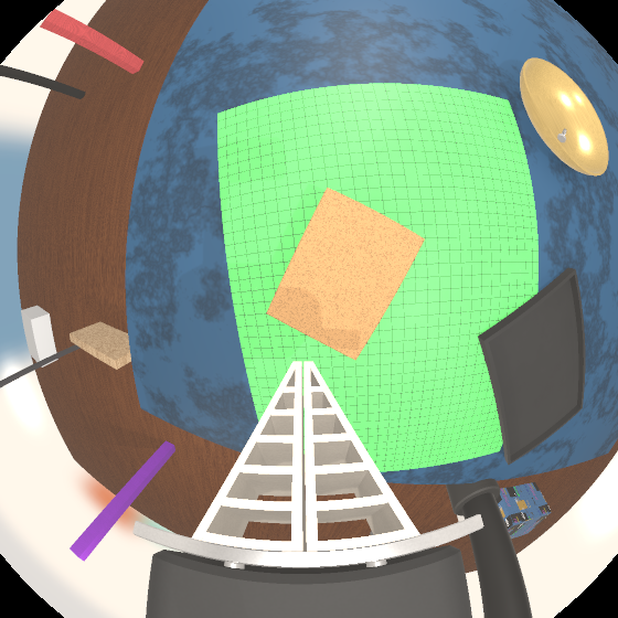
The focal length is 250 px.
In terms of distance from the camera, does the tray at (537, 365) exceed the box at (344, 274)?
Yep.

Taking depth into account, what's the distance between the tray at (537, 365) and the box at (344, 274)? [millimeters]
About 279 millimeters apart.

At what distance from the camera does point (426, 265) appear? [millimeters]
It's 209 millimeters away.

